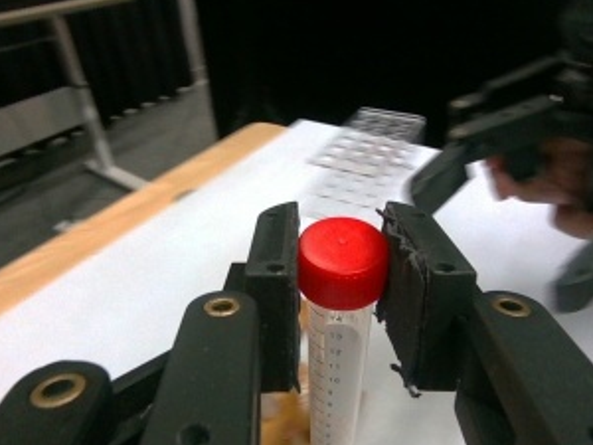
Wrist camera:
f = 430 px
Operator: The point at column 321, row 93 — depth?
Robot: Roughly 130.2 centimeters from the viewpoint.
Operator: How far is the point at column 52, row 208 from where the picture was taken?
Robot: Roughly 170.6 centimeters.
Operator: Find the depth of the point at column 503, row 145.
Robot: The camera is 21.5 centimeters from the point at column 503, row 145.
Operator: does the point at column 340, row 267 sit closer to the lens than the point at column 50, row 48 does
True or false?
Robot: True.
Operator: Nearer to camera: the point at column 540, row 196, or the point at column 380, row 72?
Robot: That's the point at column 540, row 196.
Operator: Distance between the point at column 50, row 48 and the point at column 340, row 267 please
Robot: approx 232.6 centimeters
